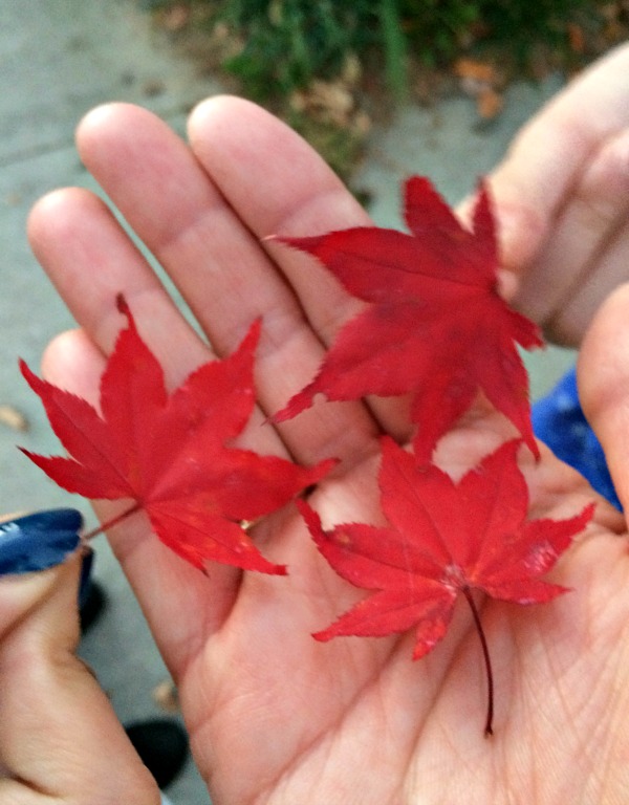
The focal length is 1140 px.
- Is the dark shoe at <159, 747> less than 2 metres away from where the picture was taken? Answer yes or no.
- yes
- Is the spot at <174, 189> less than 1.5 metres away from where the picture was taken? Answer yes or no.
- yes
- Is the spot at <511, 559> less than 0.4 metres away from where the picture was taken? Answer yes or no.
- no
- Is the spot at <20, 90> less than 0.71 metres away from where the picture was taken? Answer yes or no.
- no
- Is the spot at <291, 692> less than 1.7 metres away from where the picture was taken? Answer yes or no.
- yes
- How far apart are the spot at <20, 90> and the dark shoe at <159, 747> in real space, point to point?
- They're about 0.696 metres apart.
